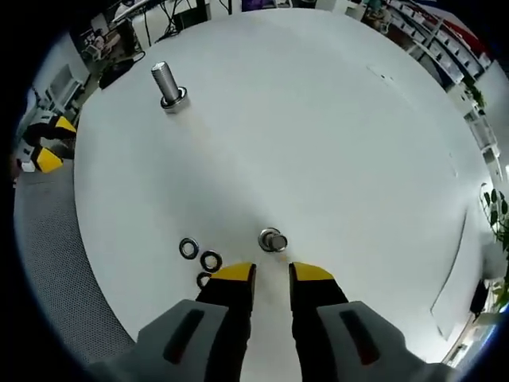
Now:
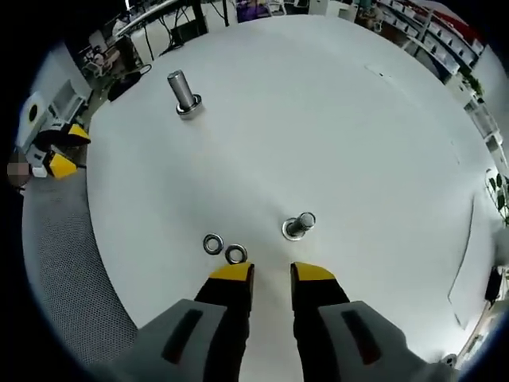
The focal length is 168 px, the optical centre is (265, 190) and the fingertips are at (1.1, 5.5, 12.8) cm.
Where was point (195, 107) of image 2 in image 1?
[180, 101]
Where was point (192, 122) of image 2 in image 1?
[177, 116]
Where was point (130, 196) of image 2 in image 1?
[113, 191]
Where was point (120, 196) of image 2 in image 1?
[104, 191]
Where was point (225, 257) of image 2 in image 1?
[201, 263]
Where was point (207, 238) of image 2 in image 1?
[184, 241]
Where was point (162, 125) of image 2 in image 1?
[148, 118]
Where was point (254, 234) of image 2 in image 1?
[229, 240]
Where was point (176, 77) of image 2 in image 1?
[161, 69]
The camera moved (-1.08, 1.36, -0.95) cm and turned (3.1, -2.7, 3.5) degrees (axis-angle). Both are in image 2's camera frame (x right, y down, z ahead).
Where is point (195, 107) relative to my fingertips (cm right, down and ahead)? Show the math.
Same point in image 1: (180, 101)
Lens distortion: too large to triangulate
Estimated depth ≈ 17.8 cm
Right of the camera ≈ -8.7 cm
Down from the camera ≈ -10.3 cm
Offset = (right, down, depth) - fingertips = (-8.7, -10.3, 17.8) - (1.1, 5.5, 12.8) = (-9.8, -15.8, 5.0) cm
Would the fingertips close on that exact spot? no
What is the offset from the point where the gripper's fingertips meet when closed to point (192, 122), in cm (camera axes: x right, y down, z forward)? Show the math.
Same point in image 1: (177, 116)
Lens distortion: too large to triangulate
Estimated depth ≈ 18.9 cm
Right of the camera ≈ -9.3 cm
Down from the camera ≈ -8.8 cm
Offset = (right, down, depth) - fingertips = (-9.3, -8.8, 18.9) - (1.1, 5.5, 12.8) = (-10.4, -14.3, 6.1) cm
Would the fingertips close on that exact spot? no
